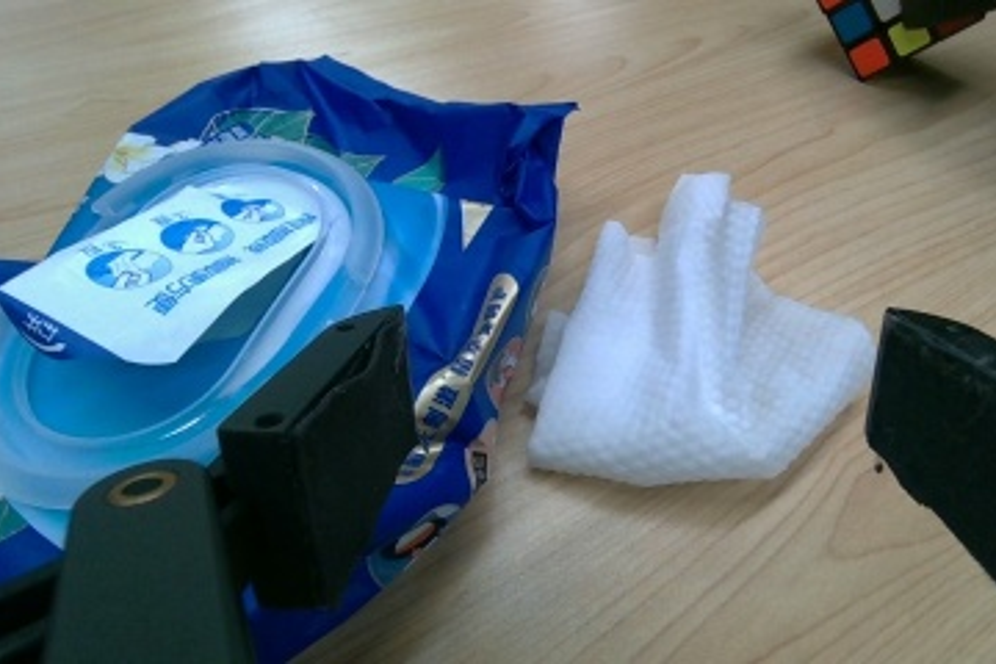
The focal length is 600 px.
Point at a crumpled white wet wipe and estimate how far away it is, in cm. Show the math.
Location: (693, 344)
Endpoints: (587, 277), (781, 471)
Apparent span = √((781 - 587)² + (471 - 277)²) = 274 px
Physical span ≈ 7.9 cm
Distance = focal length · physical span / apparent span = 600 · 7.9 / 274 = 17.3 cm
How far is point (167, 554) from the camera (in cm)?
5.4
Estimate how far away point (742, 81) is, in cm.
28.9
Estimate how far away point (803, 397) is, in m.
0.158
